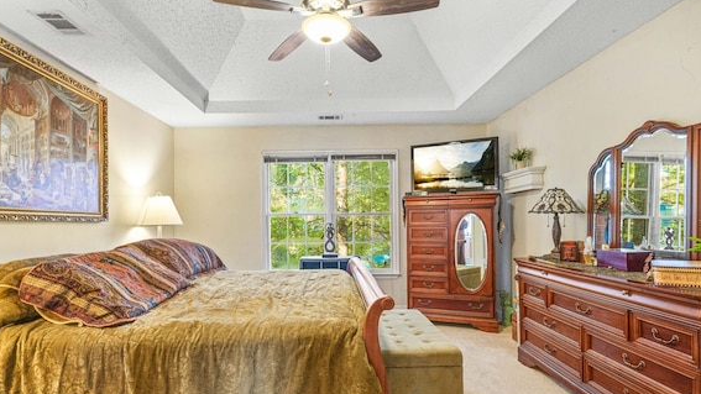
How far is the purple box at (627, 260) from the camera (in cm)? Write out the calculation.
Opposite edges: (596, 256), (646, 260)
Actual size ≈ 31.9 cm
Apparent size = sqrt((646 - 596)^2 + (260 - 256)^2) = 50 px
Focal length ≈ 370 px
Depth = focal length * actual size / apparent size = 370 * 31.9 / 50 = 236.1 cm
